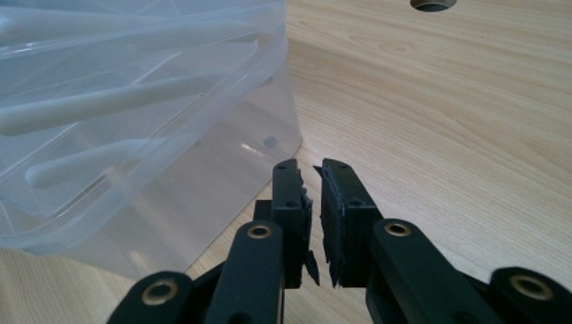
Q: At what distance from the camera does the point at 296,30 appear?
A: 363 mm
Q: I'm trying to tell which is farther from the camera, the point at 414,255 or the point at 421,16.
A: the point at 421,16
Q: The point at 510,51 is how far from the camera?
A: 270 mm
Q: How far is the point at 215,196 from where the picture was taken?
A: 195 mm
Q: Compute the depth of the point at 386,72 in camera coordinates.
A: 287 mm
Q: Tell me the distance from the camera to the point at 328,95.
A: 285 mm
